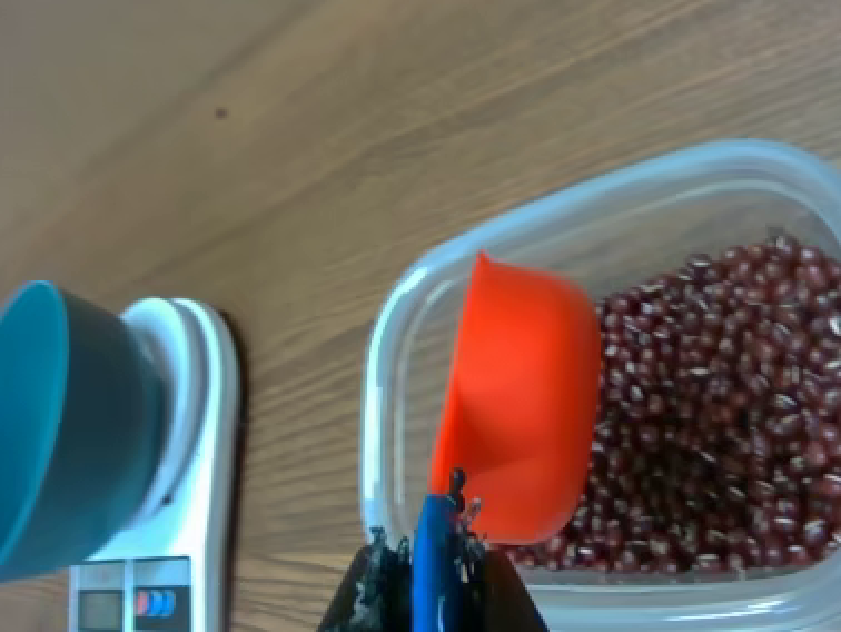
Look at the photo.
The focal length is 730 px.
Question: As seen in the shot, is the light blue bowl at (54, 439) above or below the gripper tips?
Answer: In the shot, the light blue bowl at (54, 439) is above the gripper tips.

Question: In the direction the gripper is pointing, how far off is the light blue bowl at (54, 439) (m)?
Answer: 0.209 m more.

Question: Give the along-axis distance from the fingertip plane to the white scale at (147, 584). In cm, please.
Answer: That'd be 23.4 cm.

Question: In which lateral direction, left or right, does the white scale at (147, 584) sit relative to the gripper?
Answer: I'm going with left.

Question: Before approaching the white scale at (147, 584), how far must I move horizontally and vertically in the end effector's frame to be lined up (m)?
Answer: It's 0.176 m left and 0.231 m down in the gripper's frame.

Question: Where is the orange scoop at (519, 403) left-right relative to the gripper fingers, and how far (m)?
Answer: Close to 0.012 m right.

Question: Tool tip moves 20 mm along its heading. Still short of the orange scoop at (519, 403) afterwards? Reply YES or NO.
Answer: YES.

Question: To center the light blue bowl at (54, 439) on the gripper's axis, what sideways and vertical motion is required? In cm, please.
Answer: Shift 18.9 cm left and 11.8 cm down.

